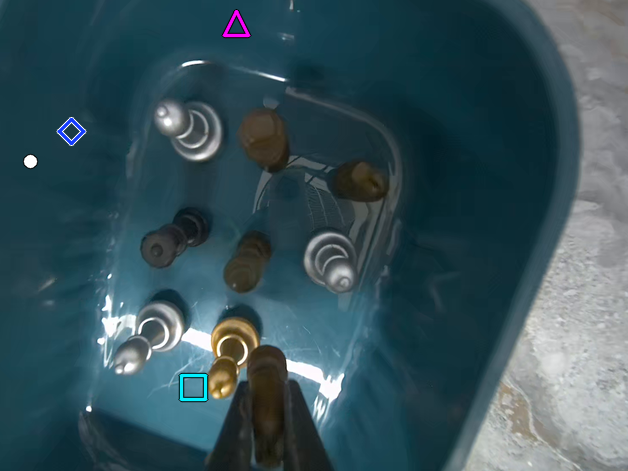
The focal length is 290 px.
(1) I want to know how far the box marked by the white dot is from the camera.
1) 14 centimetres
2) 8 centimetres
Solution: 2)
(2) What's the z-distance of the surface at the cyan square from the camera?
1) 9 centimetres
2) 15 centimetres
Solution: 2)
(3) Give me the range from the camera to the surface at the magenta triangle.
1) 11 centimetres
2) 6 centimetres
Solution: 1)
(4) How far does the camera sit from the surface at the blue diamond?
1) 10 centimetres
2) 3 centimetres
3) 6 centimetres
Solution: 1)
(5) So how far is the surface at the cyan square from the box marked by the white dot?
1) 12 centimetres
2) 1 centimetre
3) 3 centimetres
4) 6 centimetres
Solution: 1)
